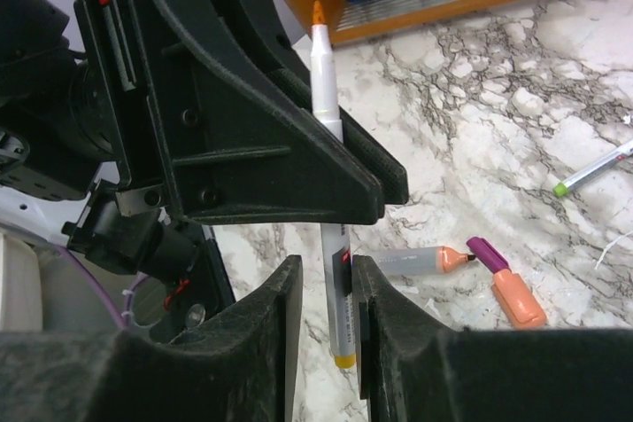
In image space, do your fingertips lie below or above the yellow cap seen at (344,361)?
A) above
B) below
A
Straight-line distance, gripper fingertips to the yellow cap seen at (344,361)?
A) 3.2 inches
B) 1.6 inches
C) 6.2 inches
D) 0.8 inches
B
